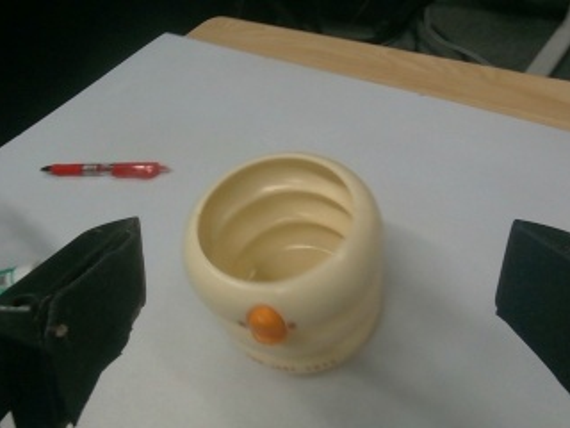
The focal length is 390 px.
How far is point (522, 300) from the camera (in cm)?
8.2
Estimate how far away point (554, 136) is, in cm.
31.4
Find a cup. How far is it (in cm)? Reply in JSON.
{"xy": [282, 238], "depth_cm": 25.9}
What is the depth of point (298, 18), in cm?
146.9
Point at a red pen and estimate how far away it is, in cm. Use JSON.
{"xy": [125, 170], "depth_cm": 37.9}
